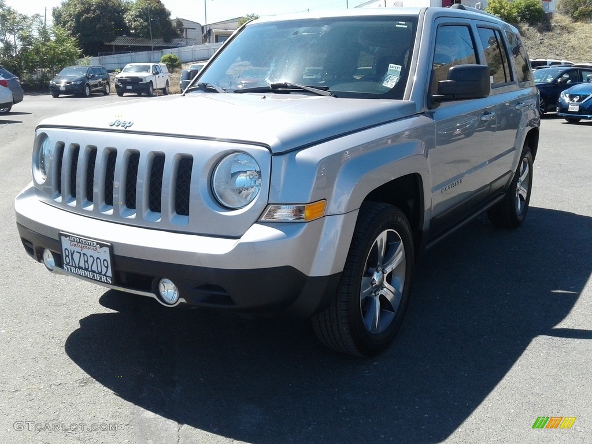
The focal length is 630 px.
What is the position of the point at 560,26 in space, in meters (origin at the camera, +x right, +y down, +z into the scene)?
(19.14, -14.12, 45.69)

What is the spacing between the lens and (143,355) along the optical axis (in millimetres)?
3496

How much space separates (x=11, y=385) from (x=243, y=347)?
1218 mm

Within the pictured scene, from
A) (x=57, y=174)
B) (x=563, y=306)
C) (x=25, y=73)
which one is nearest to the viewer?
(x=57, y=174)

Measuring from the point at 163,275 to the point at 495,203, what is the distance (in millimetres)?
3337

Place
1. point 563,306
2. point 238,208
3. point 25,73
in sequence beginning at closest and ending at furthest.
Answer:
point 238,208 → point 563,306 → point 25,73

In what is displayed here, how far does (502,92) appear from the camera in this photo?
5082mm

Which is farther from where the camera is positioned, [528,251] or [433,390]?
[528,251]

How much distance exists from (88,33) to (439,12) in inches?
2535

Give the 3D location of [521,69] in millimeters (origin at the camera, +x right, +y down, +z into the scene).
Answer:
(2052, -1385, 5738)

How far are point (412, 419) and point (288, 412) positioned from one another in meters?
0.58

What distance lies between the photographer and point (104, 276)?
3072mm

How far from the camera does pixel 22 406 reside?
9.77 ft

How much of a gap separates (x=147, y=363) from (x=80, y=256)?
27.7 inches

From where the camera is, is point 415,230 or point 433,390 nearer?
point 433,390

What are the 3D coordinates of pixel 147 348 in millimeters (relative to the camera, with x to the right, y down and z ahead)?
(-845, 720, 3582)

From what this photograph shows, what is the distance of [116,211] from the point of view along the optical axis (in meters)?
3.11

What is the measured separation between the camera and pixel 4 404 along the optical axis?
299cm

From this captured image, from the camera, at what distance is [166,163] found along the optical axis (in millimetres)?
2949

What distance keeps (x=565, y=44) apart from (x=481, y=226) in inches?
1670

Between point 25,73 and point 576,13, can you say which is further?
point 576,13

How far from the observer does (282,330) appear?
3834 millimetres

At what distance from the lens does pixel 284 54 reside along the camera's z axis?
426 centimetres
